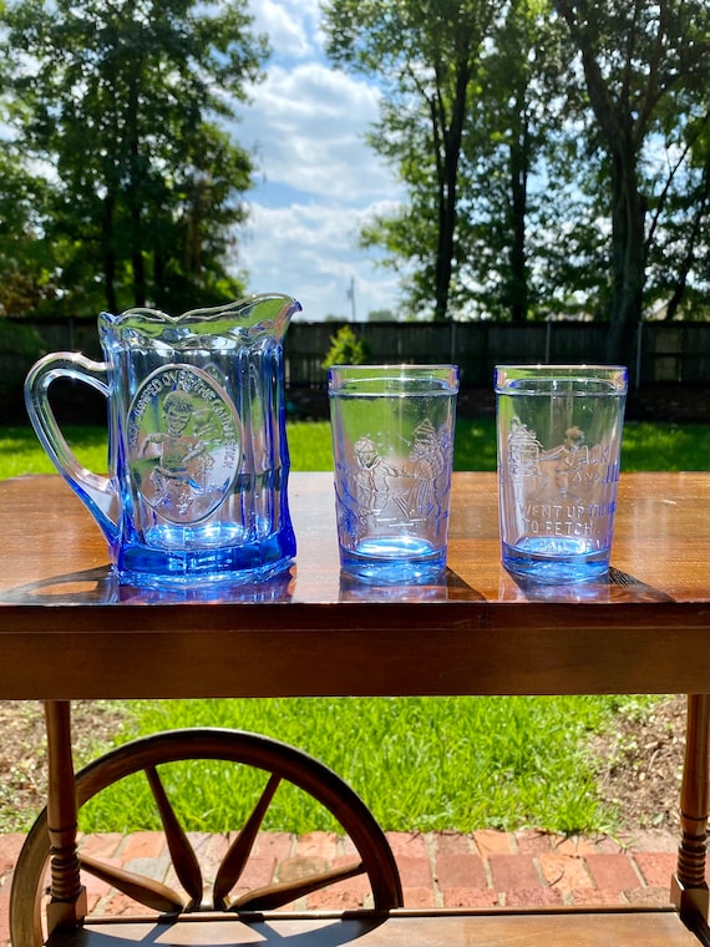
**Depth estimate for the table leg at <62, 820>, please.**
It's about 86.1 cm away.

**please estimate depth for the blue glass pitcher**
64.8 cm.

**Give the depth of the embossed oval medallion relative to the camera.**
I'd say 64.8 cm.

